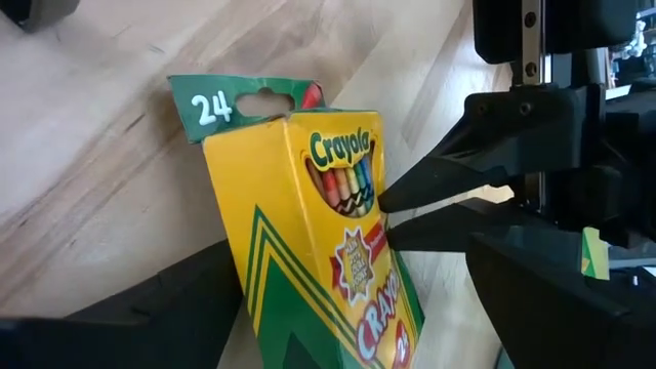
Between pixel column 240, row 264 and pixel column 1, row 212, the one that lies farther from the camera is pixel column 240, row 264.
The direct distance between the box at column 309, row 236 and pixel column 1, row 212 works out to six centimetres.
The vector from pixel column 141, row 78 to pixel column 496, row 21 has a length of fifteen centimetres.
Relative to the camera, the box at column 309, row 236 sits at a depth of eight centimetres.
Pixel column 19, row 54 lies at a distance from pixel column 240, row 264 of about six centimetres.
